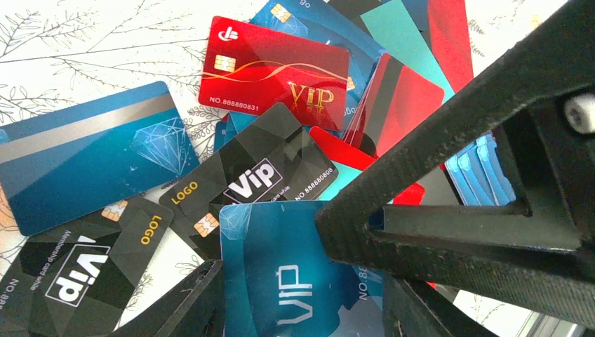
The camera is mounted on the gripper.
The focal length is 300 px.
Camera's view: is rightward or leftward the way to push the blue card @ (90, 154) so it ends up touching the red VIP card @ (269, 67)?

Rightward

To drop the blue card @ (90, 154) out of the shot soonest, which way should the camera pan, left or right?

Right

